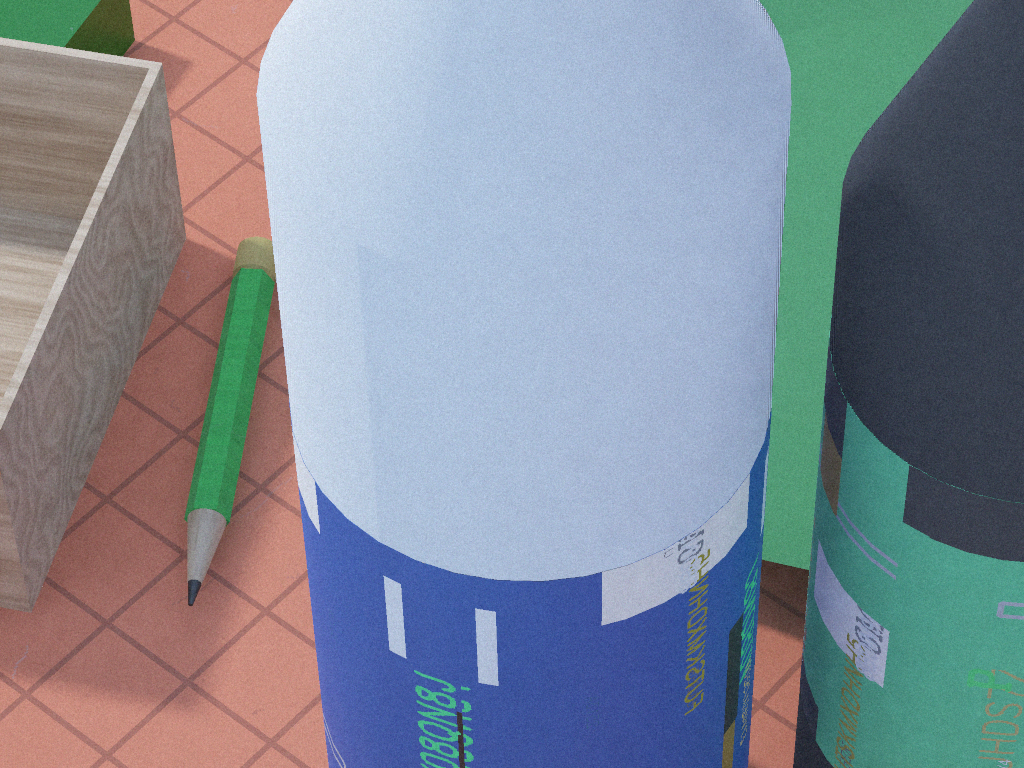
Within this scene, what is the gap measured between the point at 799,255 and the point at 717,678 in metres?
0.223

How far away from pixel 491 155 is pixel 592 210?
1.8 centimetres

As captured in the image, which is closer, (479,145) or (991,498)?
(479,145)

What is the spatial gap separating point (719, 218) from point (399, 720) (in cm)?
14.3

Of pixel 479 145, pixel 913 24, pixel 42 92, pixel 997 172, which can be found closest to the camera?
pixel 479 145

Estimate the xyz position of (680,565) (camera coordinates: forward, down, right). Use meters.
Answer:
(0.579, 0.032, 0.030)

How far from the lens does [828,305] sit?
81.0cm

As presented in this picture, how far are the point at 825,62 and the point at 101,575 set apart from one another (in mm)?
244

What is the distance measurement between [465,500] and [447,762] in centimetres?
8.2

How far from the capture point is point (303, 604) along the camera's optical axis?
0.758 m

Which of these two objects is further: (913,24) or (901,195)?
(913,24)

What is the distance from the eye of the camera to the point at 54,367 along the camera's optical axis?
2.442 feet

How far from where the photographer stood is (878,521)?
0.609 meters

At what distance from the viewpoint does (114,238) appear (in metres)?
0.773

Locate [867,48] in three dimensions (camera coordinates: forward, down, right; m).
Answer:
(0.870, -0.089, 0.095)

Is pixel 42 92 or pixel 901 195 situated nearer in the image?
pixel 901 195

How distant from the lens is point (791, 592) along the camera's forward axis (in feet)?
2.488

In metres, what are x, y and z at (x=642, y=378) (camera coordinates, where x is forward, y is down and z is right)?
(0.533, -0.001, 0.021)

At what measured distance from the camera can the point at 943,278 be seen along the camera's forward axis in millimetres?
557

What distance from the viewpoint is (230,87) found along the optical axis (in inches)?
34.25

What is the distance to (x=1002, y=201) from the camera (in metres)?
0.546

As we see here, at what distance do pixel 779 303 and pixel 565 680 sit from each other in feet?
0.783

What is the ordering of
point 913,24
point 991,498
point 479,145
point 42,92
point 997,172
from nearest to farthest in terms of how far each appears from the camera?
point 479,145 → point 997,172 → point 991,498 → point 42,92 → point 913,24
